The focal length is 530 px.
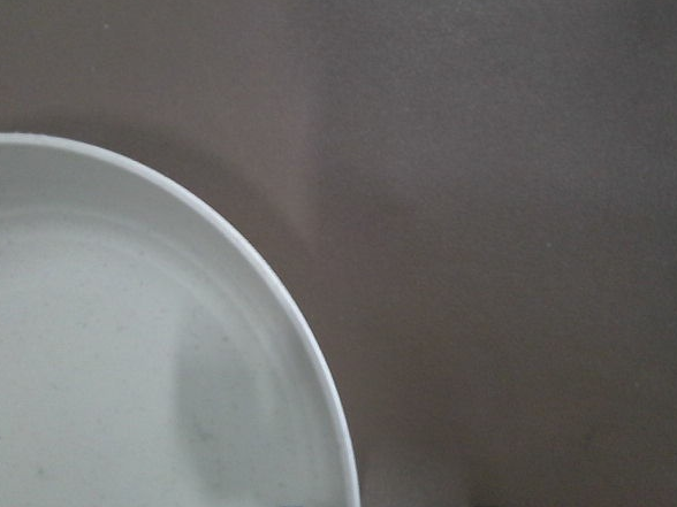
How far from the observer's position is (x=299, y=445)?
152mm

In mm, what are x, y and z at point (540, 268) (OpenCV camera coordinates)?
(59, 4, 156)

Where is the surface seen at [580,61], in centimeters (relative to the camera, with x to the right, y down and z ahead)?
(7.1, -5.7, 15.5)

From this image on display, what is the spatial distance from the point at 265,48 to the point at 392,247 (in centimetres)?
7.4

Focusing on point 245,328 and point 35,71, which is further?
point 35,71

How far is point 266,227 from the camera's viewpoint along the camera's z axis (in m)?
0.167

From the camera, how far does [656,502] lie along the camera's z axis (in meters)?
0.151

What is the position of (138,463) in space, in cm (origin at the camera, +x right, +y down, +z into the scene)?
(-6.0, 6.4, 16.1)

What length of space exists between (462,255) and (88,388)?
121 millimetres

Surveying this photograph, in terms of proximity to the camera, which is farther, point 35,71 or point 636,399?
point 35,71

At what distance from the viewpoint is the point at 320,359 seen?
0.479 ft

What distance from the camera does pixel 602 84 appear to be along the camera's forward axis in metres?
0.154

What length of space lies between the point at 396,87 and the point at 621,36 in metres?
0.067

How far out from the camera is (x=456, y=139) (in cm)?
15.9

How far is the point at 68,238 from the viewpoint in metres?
0.164

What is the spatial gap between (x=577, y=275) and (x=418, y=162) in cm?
5.7

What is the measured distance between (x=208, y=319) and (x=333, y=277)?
3.9 cm

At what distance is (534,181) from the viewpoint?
0.156 metres

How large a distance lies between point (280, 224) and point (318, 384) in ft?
0.166

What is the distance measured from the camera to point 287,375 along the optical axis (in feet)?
0.500

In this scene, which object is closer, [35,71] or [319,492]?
[319,492]
